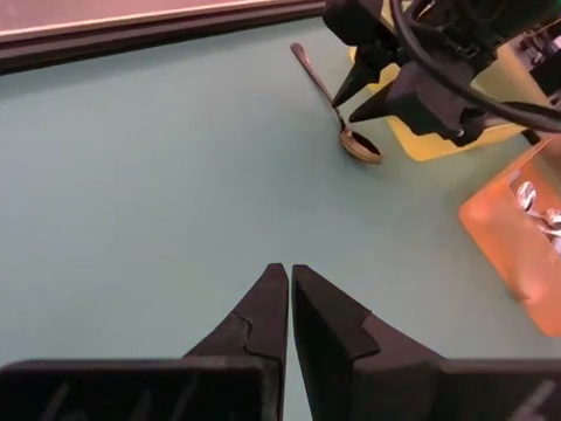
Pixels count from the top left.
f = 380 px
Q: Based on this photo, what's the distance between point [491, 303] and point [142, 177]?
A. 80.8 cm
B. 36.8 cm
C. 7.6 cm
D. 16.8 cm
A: B
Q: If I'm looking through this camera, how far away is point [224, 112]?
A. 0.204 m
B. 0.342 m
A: B
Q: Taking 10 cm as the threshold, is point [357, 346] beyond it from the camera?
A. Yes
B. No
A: B
